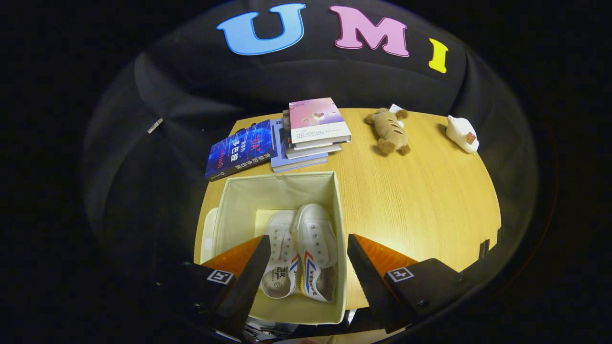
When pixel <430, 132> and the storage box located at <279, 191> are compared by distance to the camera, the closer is the storage box located at <279, 191>.
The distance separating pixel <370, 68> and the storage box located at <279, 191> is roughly 66.1 centimetres.
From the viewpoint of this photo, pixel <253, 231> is 34.9 centimetres away.
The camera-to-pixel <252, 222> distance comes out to 34.7 centimetres.
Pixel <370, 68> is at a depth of 46.2 centimetres.
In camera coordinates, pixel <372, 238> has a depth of 32.7 centimetres.
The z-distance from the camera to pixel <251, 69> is 44.3 centimetres.
